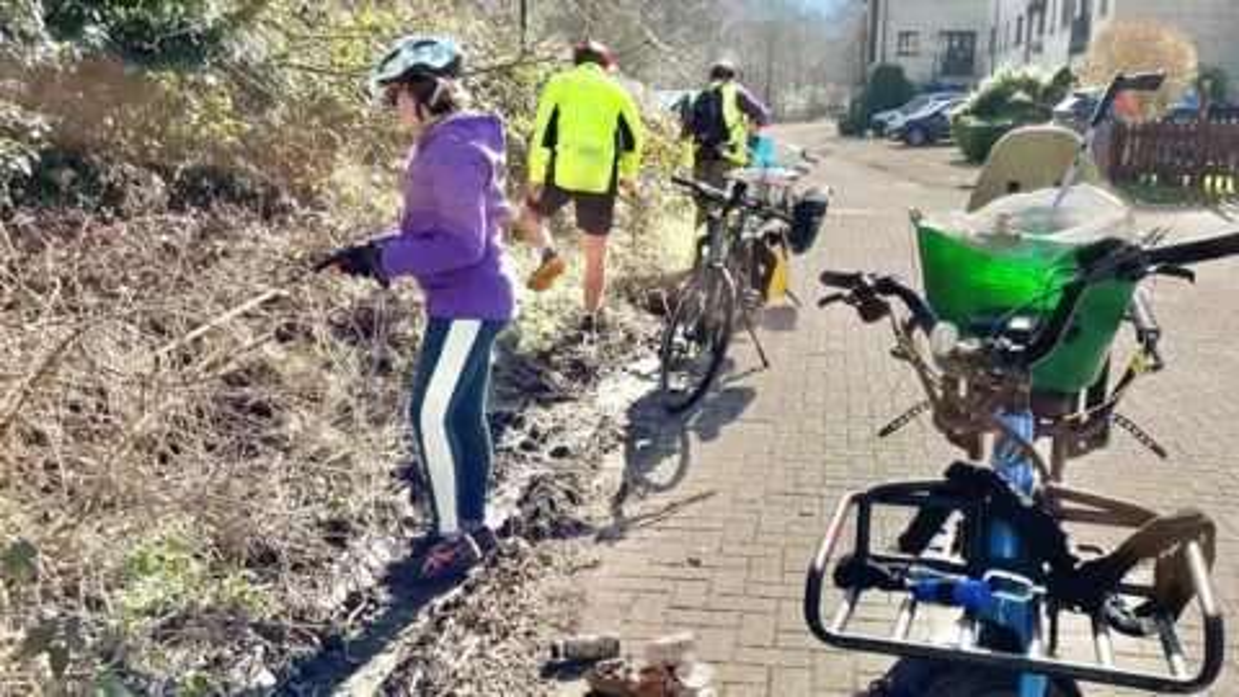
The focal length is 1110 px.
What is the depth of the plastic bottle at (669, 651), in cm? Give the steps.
Opposite edges: (645, 657), (694, 645)
Real size ≈ 15.8 cm
Size in the image = √((694 − 645)² + (657 − 645)²) = 50 px
Depth = focal length × real size ÷ size in the image = 1110 × 15.8 ÷ 50 = 350.8 cm
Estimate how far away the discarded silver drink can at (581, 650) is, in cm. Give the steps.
Opposite edges: (550, 650), (621, 646)
Real size ≈ 23.9 cm
Size in the image = √((621 − 550)² + (650 − 646)²) = 71 px
Depth = focal length × real size ÷ size in the image = 1110 × 23.9 ÷ 71 = 373.6 cm
